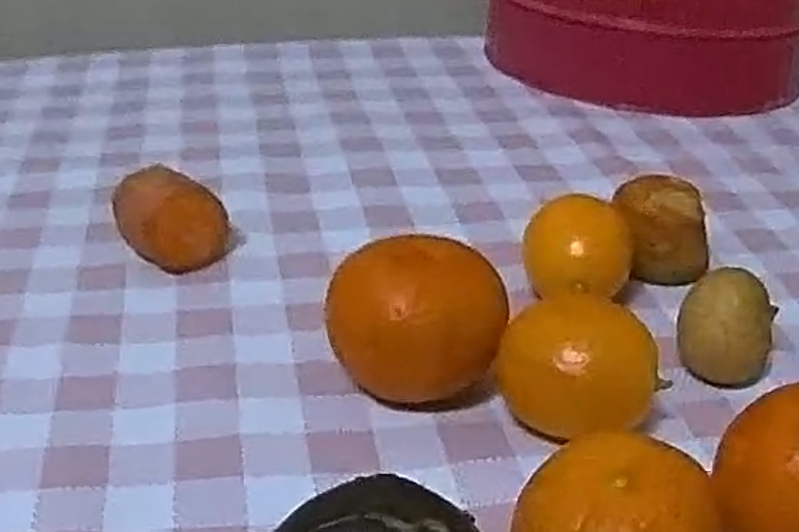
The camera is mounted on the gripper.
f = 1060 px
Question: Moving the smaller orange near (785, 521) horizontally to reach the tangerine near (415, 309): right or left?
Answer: left

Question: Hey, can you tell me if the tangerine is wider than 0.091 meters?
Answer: no

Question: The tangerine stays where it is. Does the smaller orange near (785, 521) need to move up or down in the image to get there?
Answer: up

